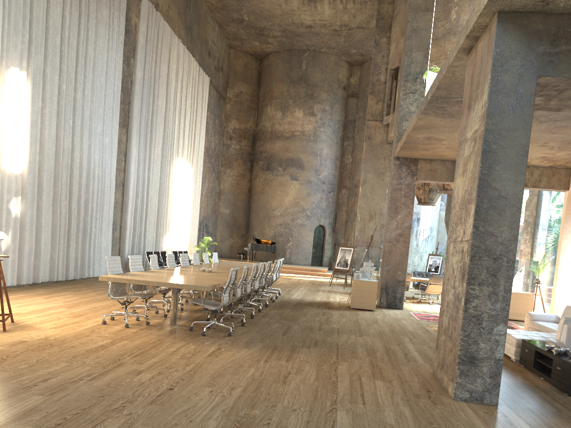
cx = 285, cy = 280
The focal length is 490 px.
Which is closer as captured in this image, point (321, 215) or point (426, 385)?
point (426, 385)

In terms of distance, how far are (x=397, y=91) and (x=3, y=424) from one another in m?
18.0

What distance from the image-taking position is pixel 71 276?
12396mm

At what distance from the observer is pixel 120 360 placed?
17.8ft

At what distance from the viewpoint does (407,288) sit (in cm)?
1477

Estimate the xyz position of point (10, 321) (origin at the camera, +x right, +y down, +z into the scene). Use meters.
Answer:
(-3.92, 0.59, 6.98)

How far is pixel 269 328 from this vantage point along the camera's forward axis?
8245 millimetres

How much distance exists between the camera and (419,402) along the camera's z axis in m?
4.84

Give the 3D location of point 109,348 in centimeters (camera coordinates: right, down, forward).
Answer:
(-213, 83, 593)

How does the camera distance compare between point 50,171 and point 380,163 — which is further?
point 380,163

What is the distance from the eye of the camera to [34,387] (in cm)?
432

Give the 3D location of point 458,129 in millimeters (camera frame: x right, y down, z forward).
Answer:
(3239, -2830, 9166)

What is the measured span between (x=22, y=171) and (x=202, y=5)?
14604mm

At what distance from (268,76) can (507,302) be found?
24.6 meters

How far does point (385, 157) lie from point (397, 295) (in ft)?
27.6

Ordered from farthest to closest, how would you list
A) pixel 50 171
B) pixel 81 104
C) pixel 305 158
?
pixel 305 158 > pixel 81 104 > pixel 50 171

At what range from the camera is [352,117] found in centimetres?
2739

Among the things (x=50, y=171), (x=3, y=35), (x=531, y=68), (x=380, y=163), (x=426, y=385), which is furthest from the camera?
(x=380, y=163)

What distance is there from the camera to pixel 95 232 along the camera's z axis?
13.4 meters

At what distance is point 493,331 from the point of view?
16.2 feet

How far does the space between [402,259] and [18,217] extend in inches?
349

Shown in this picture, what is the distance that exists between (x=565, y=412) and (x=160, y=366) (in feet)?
13.8

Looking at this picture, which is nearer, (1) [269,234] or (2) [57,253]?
(2) [57,253]
